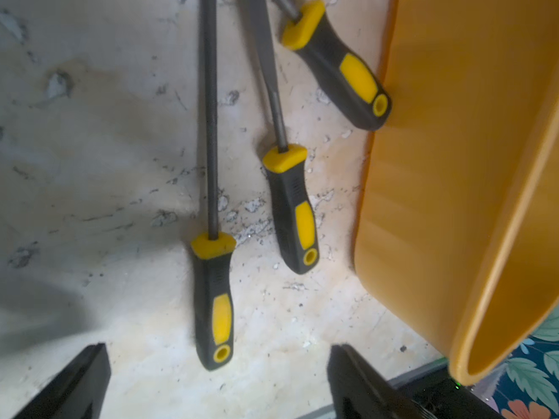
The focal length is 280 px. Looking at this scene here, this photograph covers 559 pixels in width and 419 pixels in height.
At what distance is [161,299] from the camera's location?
11.1 cm

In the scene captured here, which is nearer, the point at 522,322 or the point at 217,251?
the point at 217,251

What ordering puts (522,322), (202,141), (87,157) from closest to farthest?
1. (87,157)
2. (202,141)
3. (522,322)

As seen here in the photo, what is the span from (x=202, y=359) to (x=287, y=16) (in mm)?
135

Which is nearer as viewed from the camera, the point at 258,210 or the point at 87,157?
the point at 87,157

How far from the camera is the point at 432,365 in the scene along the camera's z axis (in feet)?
1.162

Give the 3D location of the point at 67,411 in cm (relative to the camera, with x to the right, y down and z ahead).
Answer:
(-5.2, 4.7, 6.3)

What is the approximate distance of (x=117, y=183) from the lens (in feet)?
0.281

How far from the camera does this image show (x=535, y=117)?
3.95 inches

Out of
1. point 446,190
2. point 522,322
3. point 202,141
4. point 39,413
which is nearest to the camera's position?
point 39,413

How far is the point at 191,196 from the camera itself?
0.104m

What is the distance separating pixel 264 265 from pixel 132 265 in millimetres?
65

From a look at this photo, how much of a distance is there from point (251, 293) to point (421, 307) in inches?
3.04

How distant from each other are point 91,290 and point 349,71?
12.3 cm

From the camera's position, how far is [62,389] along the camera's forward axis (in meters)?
0.065

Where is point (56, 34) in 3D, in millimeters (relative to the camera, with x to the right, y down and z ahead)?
(-59, -44, 64)

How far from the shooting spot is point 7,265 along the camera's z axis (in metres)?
0.073

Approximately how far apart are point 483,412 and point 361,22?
1.267ft

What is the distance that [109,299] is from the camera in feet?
0.318

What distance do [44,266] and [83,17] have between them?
0.072 meters

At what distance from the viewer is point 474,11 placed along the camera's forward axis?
110 millimetres

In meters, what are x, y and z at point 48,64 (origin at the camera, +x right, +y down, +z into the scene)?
(-0.062, -0.037, 0.065)

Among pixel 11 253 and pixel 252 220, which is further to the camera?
pixel 252 220
